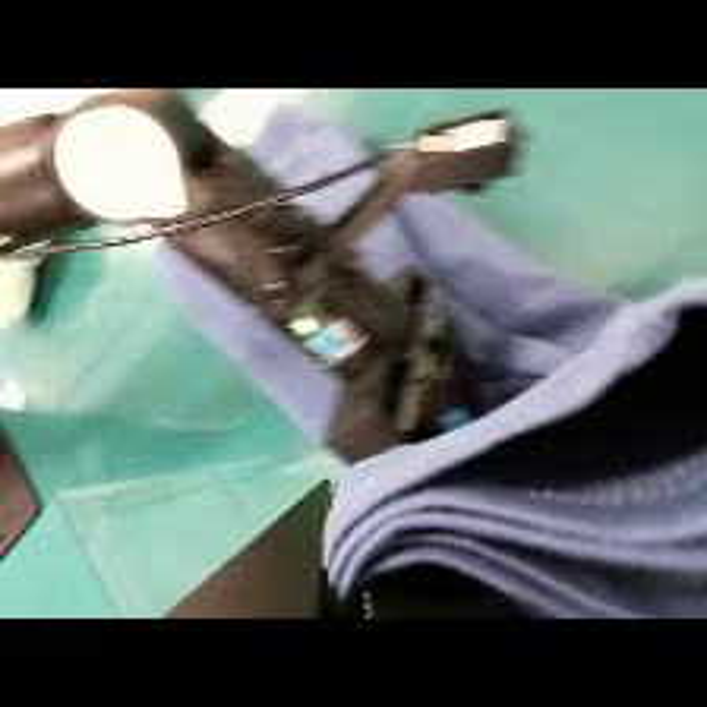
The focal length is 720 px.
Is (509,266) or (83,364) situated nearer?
(509,266)

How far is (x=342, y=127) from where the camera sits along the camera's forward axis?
554 mm

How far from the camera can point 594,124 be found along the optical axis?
17.50 inches

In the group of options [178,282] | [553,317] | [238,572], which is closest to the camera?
[238,572]

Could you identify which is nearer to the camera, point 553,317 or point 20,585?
point 553,317

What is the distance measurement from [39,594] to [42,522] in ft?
0.214

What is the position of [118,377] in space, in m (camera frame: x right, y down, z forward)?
(-0.169, -0.014, 0.648)

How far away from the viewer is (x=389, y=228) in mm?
495

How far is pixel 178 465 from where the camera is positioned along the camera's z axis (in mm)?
591

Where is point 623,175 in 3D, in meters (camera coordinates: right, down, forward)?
(0.186, -0.128, 0.427)

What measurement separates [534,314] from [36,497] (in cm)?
48.7

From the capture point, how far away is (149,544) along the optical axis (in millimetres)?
597

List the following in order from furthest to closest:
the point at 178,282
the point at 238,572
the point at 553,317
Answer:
the point at 178,282 > the point at 553,317 > the point at 238,572

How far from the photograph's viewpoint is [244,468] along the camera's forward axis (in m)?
0.553

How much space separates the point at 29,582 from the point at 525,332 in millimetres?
500

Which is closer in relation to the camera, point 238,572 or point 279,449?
point 238,572

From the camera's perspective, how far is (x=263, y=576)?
0.116 meters

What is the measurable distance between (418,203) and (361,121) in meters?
0.103

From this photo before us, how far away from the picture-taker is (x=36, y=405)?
706 millimetres

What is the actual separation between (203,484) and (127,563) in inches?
4.11

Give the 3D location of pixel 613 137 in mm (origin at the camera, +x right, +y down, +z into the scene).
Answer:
(184, -153, 434)

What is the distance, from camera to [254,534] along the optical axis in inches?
21.30

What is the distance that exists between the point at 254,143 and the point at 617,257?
31.0cm
